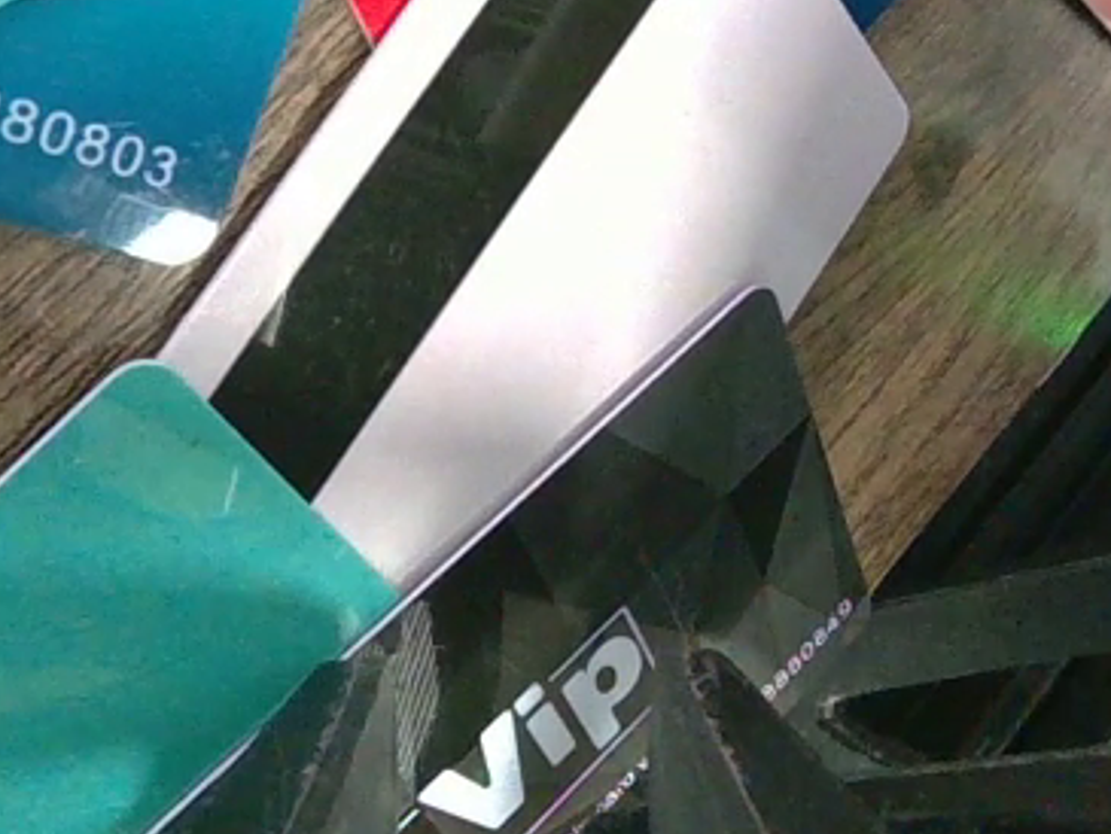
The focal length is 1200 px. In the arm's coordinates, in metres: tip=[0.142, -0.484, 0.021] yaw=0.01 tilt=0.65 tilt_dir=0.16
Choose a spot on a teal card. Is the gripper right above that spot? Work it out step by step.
Teal card: at (50, 677)
Spot straight below the gripper: (453, 662)
Gap right in the image ≈ -0.032 m
Gap up in the image ≈ 0.012 m
Image right, in the arm's axes = (cos(yaw), sin(yaw)) = (cos(0.01), sin(0.01)) = (1.000, 0.010)
Image up, in the arm's axes = (-sin(yaw), cos(yaw)) = (-0.010, 1.000)
Move = gap right · image right + gap up · image up = -0.032 · (1.000, 0.010) + 0.012 · (-0.010, 1.000) = (-0.032, 0.012) m
New position = tip + move = (0.142, -0.484) + (-0.032, 0.012) = (0.110, -0.472) m
Length of the move = √((-0.032)² + 0.012²) = 0.034 m
Lined up (within 0.02 m)? 0.034 ≥ 0.02, so no
